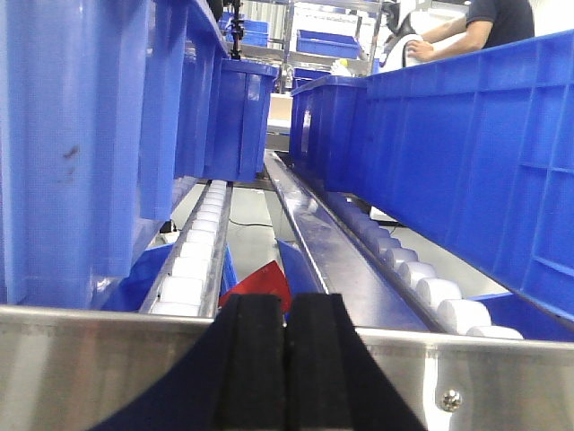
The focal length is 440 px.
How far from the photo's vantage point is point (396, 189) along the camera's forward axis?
499 millimetres

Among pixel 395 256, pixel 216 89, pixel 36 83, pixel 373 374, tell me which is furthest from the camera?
pixel 216 89

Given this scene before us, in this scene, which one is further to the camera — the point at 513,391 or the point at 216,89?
the point at 216,89

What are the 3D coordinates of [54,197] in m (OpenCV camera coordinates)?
(-0.095, 0.001, 0.190)

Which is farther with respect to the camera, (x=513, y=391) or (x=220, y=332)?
(x=513, y=391)

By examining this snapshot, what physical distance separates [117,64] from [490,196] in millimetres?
268

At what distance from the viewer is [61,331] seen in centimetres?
18.5

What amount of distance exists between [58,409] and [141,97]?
0.465 feet

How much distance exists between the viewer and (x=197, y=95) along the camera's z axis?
0.50 meters

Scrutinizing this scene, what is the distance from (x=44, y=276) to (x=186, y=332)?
7.0 centimetres

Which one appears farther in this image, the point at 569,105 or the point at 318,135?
the point at 318,135

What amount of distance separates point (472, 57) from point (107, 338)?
12.75 inches

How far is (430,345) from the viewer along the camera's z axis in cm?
19.9

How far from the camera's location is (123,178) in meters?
0.22

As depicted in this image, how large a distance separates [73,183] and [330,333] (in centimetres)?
14.6

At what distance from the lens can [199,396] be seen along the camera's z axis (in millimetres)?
72

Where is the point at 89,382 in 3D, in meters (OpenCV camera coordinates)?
(-0.078, 0.078, 0.185)

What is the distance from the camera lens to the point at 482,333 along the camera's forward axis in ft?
0.83

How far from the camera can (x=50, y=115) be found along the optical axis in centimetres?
18.1

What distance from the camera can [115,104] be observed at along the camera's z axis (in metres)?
0.21

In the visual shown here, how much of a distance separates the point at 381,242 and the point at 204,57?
0.909 feet

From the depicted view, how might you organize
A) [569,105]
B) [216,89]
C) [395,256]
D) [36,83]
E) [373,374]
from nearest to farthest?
[373,374] < [36,83] < [569,105] < [395,256] < [216,89]

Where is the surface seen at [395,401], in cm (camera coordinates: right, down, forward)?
(1.9, 3.4, 7.3)
